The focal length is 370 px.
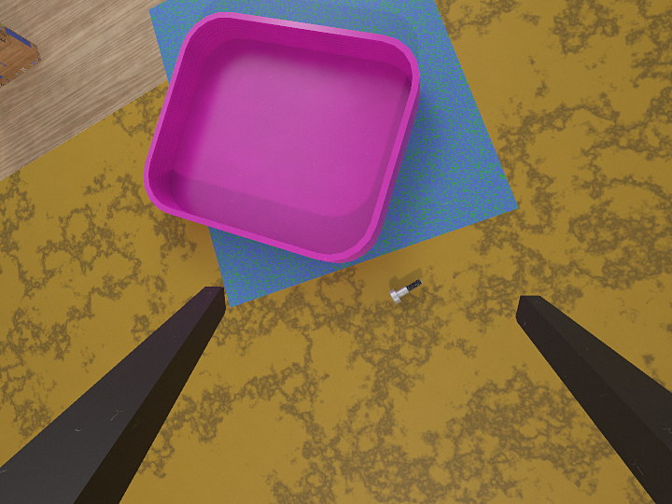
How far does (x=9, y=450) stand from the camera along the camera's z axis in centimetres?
48.1

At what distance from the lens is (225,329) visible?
1.404 feet

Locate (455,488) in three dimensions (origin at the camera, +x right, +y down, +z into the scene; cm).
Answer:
(11.6, 22.8, 36.2)

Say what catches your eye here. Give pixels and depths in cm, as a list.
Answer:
- bolt [403, 291]: 37.6 cm
- tray [285, 133]: 42.7 cm

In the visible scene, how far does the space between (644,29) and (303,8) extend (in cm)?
34.8

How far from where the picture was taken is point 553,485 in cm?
34.4

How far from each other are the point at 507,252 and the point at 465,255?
0.129 feet

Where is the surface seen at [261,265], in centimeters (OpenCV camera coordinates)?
(-8.4, 1.5, 42.4)

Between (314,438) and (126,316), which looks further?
(126,316)

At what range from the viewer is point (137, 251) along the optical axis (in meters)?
0.46

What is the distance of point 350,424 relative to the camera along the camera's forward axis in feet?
1.27

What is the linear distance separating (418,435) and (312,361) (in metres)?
0.13

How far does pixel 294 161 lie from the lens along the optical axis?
42.2 cm

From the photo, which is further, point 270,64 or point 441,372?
point 270,64

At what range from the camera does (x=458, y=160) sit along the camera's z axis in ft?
1.26

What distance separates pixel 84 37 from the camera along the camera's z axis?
151.7 centimetres

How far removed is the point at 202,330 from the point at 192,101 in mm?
431

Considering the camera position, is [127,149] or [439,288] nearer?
[439,288]
